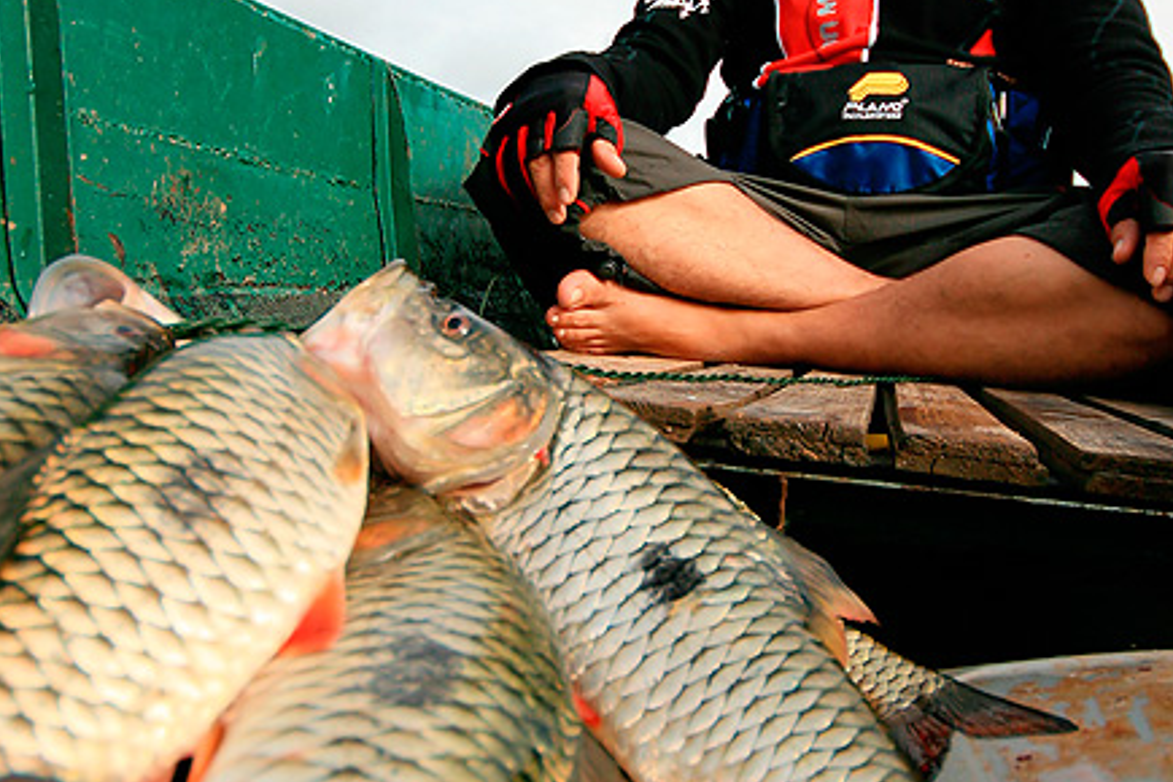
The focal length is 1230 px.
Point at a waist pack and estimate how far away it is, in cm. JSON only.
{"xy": [885, 130], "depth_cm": 133.5}
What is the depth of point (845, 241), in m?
1.28
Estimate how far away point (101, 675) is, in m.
0.48
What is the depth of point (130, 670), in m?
0.49
